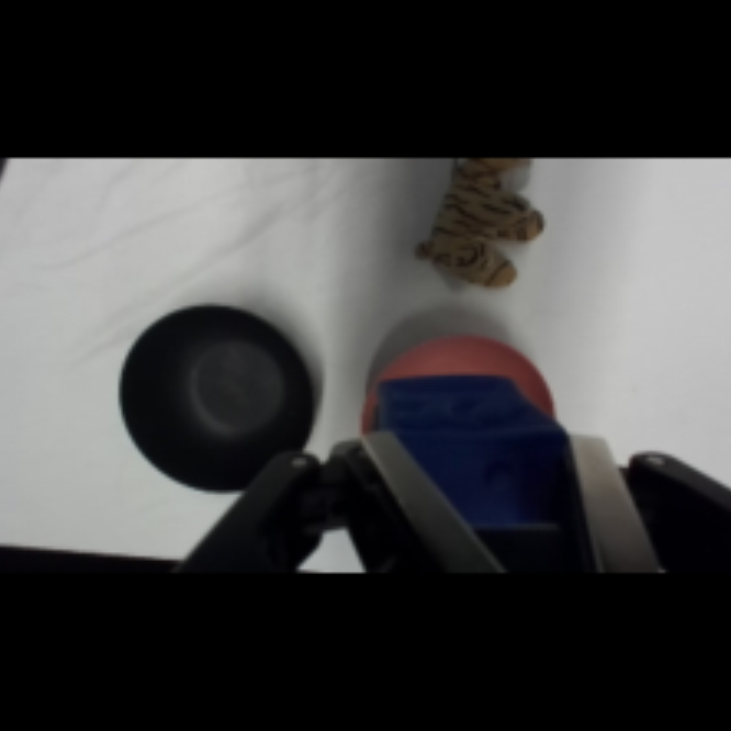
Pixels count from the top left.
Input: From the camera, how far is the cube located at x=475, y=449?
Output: 0.118 m
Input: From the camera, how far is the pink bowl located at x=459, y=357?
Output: 0.372 m
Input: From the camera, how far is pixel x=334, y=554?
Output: 0.446 m
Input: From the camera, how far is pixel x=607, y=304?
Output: 0.397 m
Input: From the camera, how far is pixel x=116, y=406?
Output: 0.418 m
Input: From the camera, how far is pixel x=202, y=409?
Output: 0.417 m
